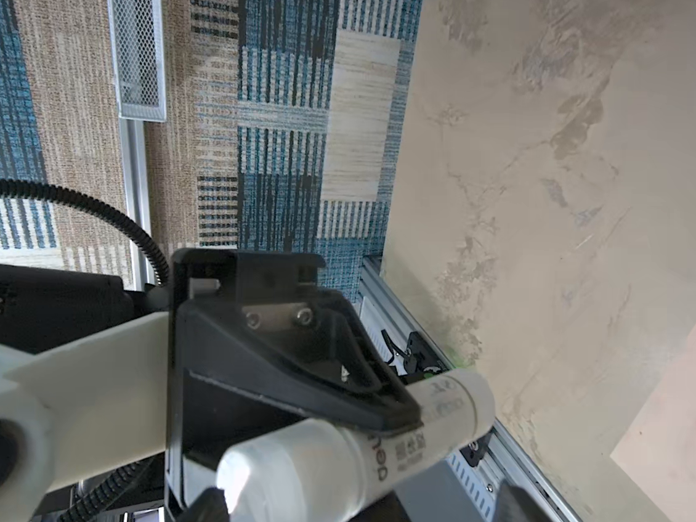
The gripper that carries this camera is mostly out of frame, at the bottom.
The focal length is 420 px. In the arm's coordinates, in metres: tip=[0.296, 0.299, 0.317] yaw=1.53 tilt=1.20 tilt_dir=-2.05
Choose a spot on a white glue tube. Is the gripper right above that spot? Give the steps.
White glue tube: at (357, 456)
Where the gripper would land: (360, 515)
Error right in the image ≈ -0.009 m
Error up in the image ≈ 0.009 m
Image right, in the arm's axes = (cos(yaw), sin(yaw)) = (cos(1.53), sin(1.53)) = (0.041, 0.999)
Image up, in the arm's axes = (-sin(yaw), cos(yaw)) = (-0.999, 0.041)
Move = error right × image right + error up × image up = -0.009 × (0.041, 0.999) + 0.009 × (-0.999, 0.041) = (-0.009, -0.009) m
New position = tip + move = (0.296, 0.299) + (-0.009, -0.009) = (0.287, 0.290) m
Length of the move = √((-0.009)² + (-0.009)²) = 0.013 m
Lined up (within 0.02 m)? 0.013 < 0.02, so yes
